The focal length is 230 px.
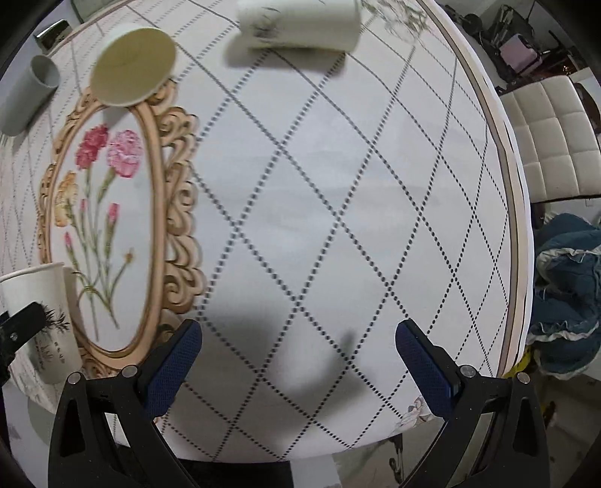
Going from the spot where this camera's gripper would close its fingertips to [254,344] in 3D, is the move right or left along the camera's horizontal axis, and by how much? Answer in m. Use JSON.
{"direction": "left", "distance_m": 0.032}

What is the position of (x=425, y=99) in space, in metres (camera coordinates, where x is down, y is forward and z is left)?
(-0.147, 0.158, -0.120)

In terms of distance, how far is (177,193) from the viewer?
14.2 cm

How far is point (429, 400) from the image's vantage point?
0.069 meters

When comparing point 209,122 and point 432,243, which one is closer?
point 209,122

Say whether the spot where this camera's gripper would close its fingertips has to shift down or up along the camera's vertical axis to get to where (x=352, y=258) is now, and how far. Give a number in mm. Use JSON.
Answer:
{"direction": "up", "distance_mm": 34}

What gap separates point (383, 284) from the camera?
0.160m

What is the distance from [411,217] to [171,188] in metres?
0.178

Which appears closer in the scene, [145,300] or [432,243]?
[145,300]

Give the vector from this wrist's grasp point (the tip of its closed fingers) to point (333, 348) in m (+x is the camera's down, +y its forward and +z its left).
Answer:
(0.032, 0.029, -0.024)

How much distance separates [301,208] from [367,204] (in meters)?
0.047

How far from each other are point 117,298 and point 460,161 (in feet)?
1.046

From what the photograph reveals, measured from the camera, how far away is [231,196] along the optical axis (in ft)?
0.480

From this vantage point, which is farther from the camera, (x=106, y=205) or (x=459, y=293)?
(x=459, y=293)

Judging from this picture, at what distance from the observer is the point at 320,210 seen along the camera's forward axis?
0.501ft

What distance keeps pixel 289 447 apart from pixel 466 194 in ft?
0.935

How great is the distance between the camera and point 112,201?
0.446 ft

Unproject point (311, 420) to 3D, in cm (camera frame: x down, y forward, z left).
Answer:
(14.1, 16.1, -1.1)

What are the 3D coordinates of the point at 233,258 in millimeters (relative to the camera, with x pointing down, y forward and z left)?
(2, 148, 43)

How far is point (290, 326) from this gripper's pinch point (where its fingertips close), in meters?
0.029

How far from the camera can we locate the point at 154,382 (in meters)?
0.061

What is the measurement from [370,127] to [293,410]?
0.767ft

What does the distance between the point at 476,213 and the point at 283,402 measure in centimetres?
23.9

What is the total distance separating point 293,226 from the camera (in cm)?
15.1

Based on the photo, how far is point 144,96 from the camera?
0.130 m
